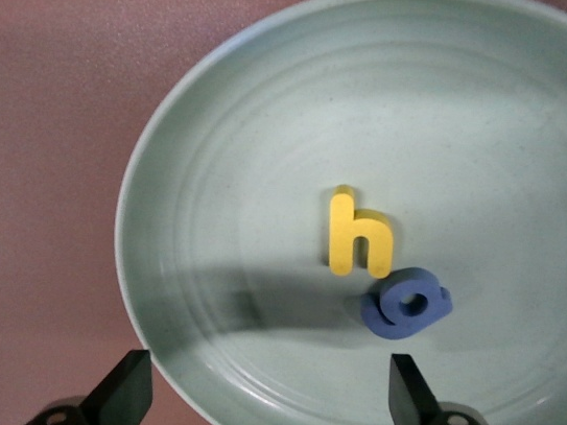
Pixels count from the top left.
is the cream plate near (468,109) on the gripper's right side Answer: Yes.
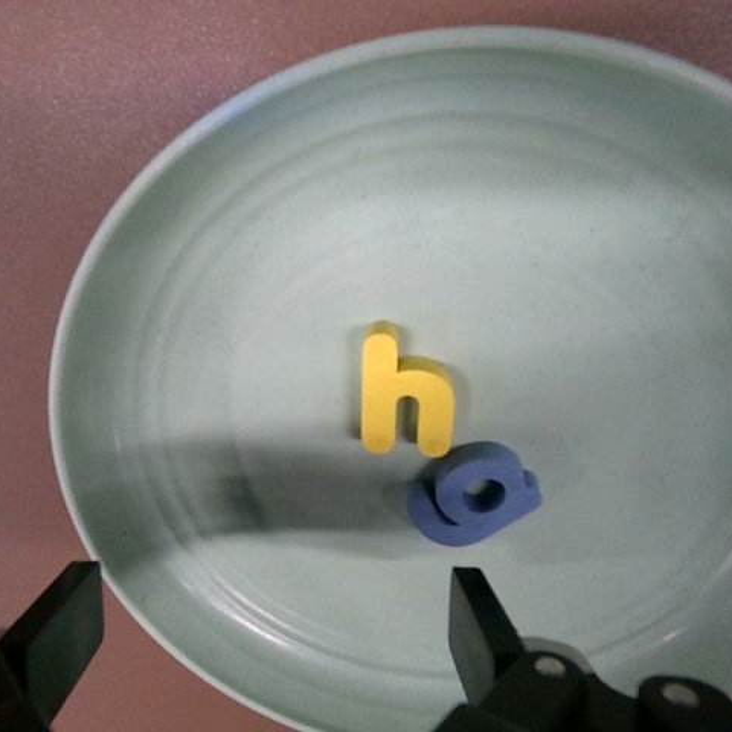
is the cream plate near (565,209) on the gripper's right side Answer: Yes.
